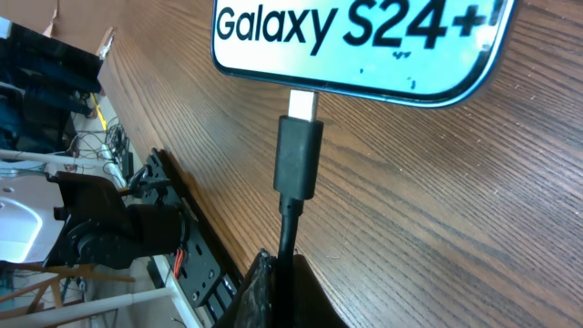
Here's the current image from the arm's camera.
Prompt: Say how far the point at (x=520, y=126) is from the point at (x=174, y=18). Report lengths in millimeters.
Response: About 543 mm.

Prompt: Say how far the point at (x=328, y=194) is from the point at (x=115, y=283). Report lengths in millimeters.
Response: About 2527 mm.

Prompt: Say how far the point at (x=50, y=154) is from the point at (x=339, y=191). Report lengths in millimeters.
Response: About 3629 mm.

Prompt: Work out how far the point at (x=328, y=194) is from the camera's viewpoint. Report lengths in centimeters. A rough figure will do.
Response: About 29 cm.

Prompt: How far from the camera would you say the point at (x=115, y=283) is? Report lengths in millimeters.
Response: About 2226 mm.

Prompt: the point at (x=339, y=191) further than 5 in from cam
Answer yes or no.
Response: Yes.

